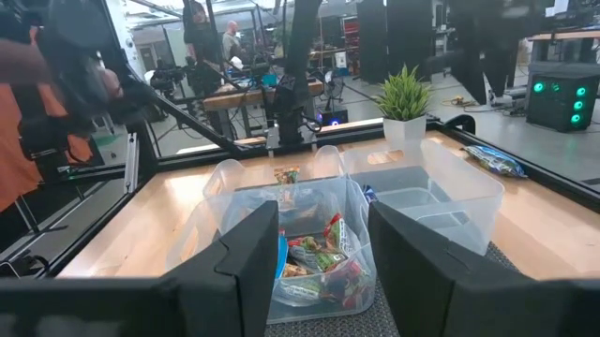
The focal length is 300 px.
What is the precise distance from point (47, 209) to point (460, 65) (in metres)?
3.167

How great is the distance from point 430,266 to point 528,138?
373.5cm

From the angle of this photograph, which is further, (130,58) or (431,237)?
(130,58)

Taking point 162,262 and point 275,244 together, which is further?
point 162,262

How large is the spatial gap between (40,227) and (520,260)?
121.66 inches

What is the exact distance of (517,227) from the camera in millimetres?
367

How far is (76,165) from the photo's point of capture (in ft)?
2.527

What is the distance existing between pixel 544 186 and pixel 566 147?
3053 millimetres

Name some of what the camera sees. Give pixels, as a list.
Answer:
- table [246, 97]

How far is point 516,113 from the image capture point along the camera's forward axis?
3.661 meters

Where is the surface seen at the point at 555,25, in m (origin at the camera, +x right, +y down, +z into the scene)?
(2.859, -1.578, 3.352)

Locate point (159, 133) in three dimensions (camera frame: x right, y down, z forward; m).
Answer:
(-0.343, -0.083, 0.745)

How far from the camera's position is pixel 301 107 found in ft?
2.407

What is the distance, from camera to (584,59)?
3067mm

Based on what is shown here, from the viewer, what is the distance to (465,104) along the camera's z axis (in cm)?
403.1

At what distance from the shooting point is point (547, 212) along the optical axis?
384mm

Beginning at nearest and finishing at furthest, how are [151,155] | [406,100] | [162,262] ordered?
[162,262] < [406,100] < [151,155]

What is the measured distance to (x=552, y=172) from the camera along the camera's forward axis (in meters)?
0.454
